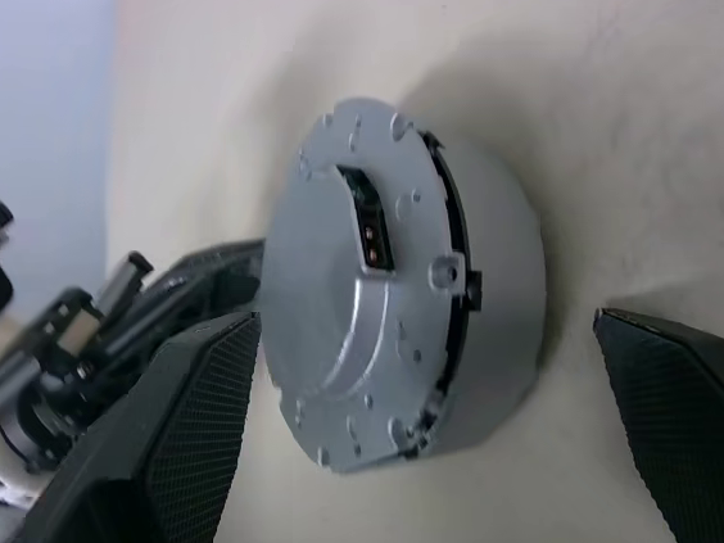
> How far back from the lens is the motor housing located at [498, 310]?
About 0.095 metres.
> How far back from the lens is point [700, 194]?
About 0.089 metres.
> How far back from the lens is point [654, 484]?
About 0.079 metres.
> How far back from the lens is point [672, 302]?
About 0.092 metres.
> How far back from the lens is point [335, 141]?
About 0.117 metres.
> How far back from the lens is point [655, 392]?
About 0.078 metres.
